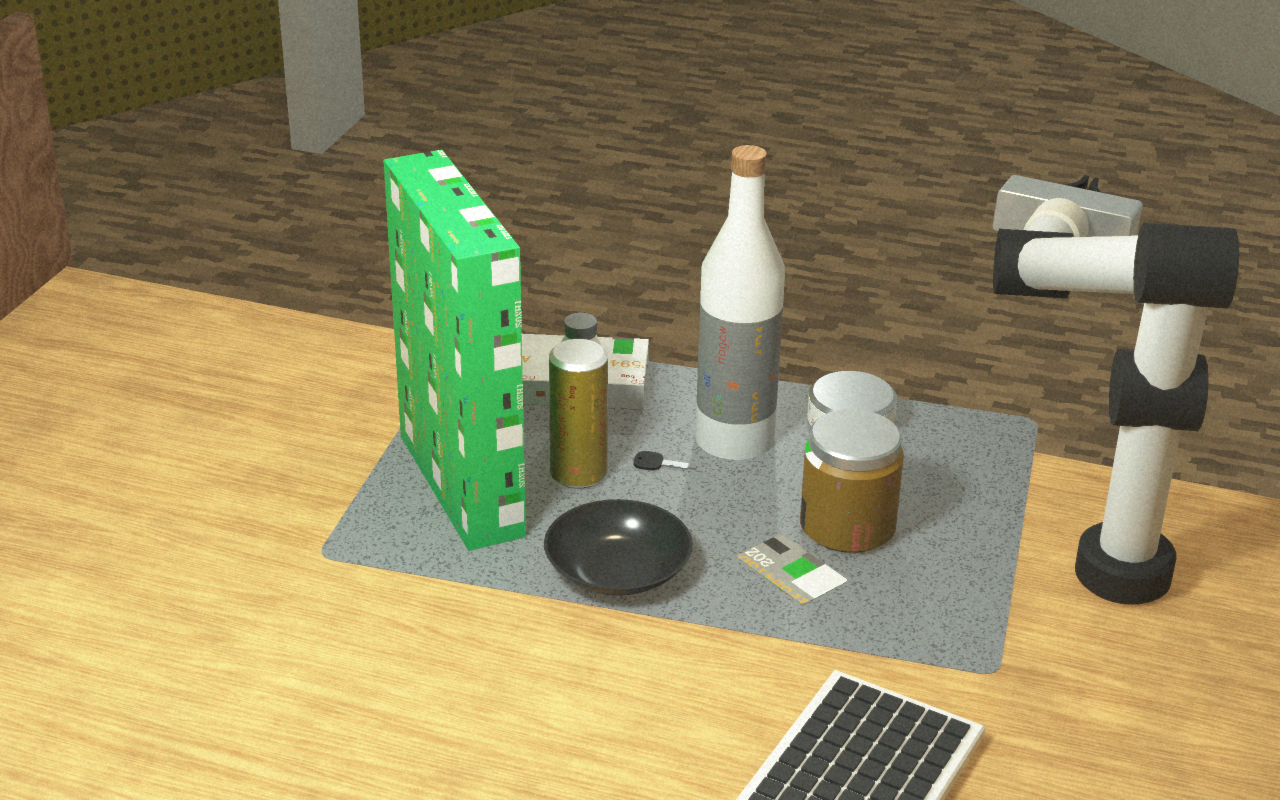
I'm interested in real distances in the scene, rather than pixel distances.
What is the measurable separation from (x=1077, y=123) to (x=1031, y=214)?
2.87 m

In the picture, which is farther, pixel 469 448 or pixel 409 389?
pixel 409 389

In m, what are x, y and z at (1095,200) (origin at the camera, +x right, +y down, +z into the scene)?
(0.457, -0.200, 1.962)

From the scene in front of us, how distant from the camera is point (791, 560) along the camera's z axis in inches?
67.53

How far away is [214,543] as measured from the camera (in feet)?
5.66

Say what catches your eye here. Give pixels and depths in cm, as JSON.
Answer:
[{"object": "bottle", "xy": [740, 322], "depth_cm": 176.4}, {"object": "key", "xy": [657, 461], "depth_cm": 183.7}]

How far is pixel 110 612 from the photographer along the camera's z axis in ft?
5.39

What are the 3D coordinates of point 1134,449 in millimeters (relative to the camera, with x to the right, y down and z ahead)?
(407, 41, 1609)

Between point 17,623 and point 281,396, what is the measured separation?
0.39 m

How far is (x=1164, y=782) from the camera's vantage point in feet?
4.90

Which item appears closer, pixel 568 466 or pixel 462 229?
pixel 462 229

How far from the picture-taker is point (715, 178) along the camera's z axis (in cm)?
444.1

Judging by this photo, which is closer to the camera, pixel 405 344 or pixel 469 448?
pixel 469 448

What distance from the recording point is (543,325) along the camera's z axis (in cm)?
388.2

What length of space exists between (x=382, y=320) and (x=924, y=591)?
235.4 cm

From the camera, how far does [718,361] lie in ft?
5.88

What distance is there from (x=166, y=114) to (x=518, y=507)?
3.23 meters

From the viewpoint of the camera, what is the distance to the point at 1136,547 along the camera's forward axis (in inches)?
65.22
